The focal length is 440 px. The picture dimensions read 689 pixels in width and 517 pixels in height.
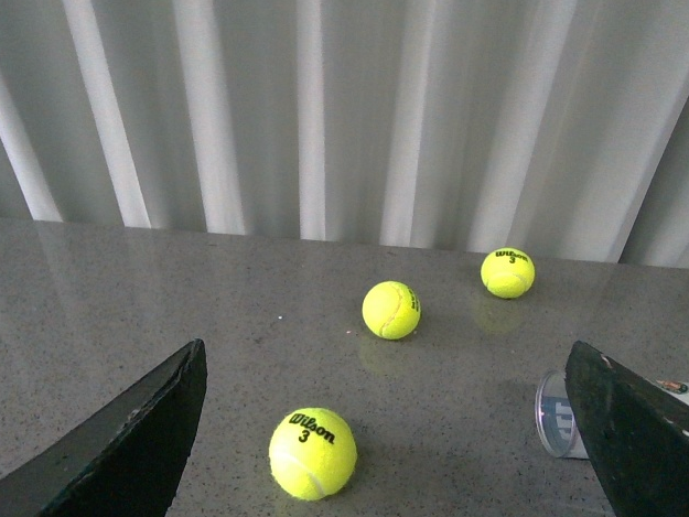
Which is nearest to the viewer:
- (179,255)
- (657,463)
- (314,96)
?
(657,463)

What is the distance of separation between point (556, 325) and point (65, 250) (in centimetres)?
69.7

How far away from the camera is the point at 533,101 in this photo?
1.916 feet

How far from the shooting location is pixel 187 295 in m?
0.565

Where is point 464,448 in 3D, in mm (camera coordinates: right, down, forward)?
(108, 170, 390)

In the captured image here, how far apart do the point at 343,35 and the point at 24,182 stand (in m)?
0.551

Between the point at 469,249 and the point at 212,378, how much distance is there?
0.457 meters

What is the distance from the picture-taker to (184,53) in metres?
0.581

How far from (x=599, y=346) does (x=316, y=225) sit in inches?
16.76

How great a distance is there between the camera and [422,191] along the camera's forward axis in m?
0.661

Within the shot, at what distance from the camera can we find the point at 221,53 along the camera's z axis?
0.573m

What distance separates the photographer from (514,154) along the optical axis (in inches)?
24.52

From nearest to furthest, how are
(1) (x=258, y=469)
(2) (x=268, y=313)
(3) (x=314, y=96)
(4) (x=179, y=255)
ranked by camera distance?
(1) (x=258, y=469), (2) (x=268, y=313), (3) (x=314, y=96), (4) (x=179, y=255)

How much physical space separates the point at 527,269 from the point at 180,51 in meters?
0.543

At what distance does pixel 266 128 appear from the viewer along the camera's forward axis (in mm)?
649

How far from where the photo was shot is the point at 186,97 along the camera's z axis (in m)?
0.621

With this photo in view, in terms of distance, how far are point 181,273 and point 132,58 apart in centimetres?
29.8

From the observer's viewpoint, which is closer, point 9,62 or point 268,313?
point 268,313

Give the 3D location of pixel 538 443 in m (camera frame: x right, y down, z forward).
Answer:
(0.178, 0.170, 0.399)

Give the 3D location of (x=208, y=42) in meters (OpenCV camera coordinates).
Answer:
(-0.174, -0.276, 0.563)

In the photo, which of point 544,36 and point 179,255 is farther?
point 179,255

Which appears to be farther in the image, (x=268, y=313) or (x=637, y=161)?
(x=637, y=161)

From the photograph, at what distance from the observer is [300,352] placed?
486 mm
